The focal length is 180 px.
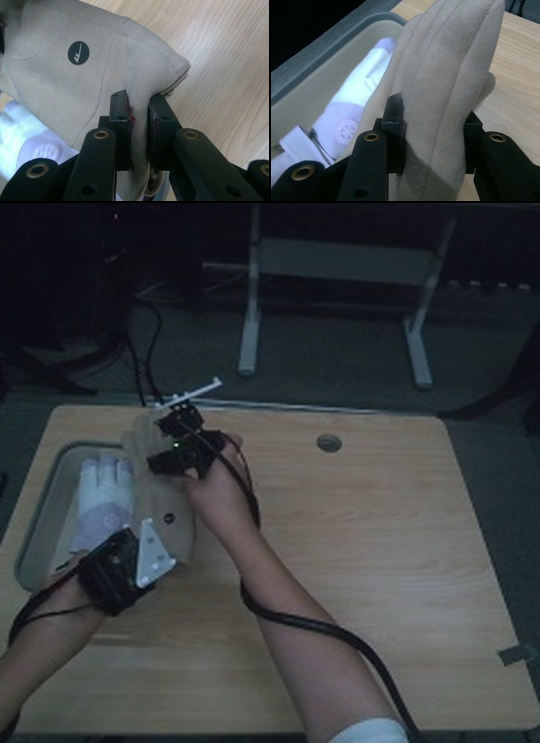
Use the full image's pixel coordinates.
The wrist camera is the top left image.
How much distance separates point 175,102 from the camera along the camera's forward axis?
236 millimetres

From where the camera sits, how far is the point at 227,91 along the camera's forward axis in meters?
0.218

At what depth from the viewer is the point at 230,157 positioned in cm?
19.4

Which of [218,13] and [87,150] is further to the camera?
[218,13]

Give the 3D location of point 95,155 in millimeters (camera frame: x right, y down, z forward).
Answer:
(-13, 18, 59)

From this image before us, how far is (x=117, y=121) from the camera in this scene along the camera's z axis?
0.076m

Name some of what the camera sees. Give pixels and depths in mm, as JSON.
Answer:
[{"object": "glove", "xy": [79, 71], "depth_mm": 137}]

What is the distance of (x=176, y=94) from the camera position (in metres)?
0.239

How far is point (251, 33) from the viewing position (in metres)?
0.232

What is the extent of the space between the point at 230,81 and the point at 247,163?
0.294ft

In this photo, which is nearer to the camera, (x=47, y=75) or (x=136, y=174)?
(x=136, y=174)

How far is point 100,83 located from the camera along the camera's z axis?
0.128 m

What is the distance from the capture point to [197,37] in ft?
0.844

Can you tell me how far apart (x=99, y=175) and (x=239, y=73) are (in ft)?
0.722

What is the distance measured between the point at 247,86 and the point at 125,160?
7.46 inches

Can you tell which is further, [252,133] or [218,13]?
[218,13]

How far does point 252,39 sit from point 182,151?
0.222m

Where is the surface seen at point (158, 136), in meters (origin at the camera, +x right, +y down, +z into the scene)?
(0.010, 0.015, 0.078)
